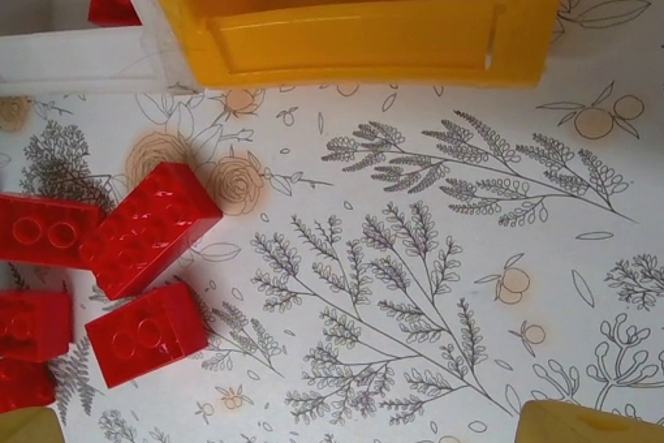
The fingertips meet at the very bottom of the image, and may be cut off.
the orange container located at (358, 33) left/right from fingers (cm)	right by 2.3
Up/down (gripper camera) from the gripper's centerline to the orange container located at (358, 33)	up
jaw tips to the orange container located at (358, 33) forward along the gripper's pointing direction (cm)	10.3
